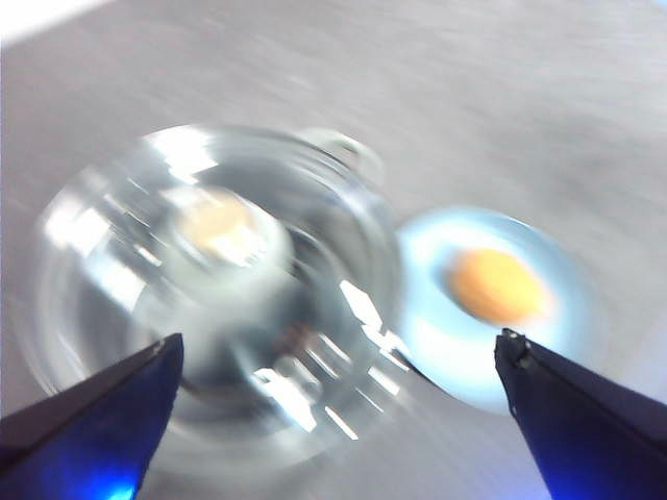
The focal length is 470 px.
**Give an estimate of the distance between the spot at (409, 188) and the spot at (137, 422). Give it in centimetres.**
about 46.4cm

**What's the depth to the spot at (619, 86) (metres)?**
about 0.634m

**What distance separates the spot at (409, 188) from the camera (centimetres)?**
about 52.4cm

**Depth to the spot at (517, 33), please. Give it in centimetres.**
about 66.3cm

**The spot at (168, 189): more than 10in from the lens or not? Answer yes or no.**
yes

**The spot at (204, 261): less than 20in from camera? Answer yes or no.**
yes

